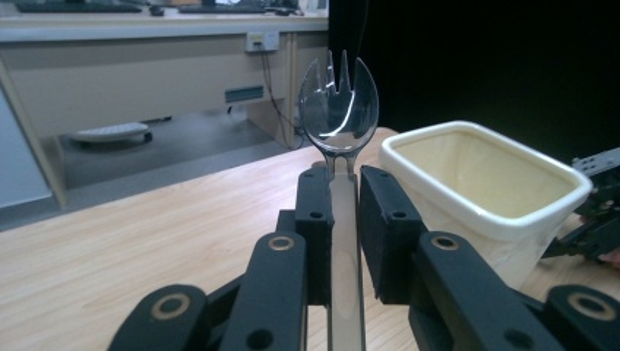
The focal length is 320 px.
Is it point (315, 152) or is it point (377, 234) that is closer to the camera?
point (377, 234)

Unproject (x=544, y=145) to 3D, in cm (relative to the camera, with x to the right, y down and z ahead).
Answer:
(80.9, -10.4, 108.7)

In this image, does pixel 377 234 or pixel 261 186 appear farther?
pixel 261 186

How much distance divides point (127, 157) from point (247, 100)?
0.766 m

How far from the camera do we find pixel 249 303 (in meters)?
0.050

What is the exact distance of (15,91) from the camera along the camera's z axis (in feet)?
3.723

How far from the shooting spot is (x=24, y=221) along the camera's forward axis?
1.227 meters

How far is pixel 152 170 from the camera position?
5.531 feet

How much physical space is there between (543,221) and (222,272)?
320mm

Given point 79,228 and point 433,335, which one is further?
point 79,228

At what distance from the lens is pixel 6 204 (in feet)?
4.102

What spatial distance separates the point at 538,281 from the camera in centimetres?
38.4

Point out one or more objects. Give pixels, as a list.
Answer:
- clear spork (337,110)

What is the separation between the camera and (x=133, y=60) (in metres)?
1.313

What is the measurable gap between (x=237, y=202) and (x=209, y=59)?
3.972 feet

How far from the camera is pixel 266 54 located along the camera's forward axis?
64.27 inches

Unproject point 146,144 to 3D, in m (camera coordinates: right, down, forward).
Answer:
(-1.003, -0.195, 1.941)

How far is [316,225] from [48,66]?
152.0 cm
